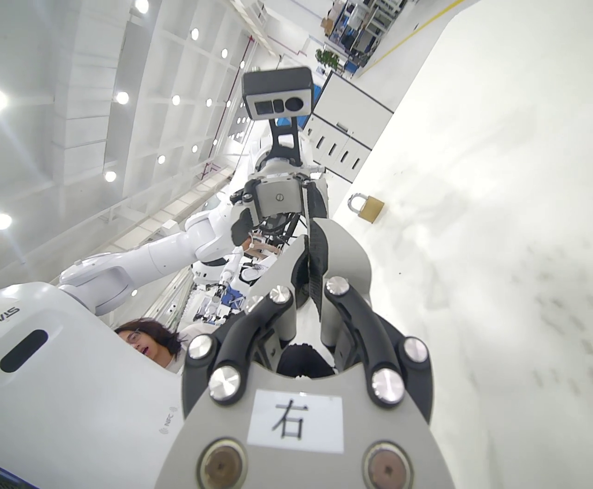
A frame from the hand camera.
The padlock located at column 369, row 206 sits 0.41 meters from the camera.
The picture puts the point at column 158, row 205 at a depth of 5.37 meters.
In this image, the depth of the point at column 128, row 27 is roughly 2.79 meters.
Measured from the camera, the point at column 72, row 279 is 0.43 meters away.
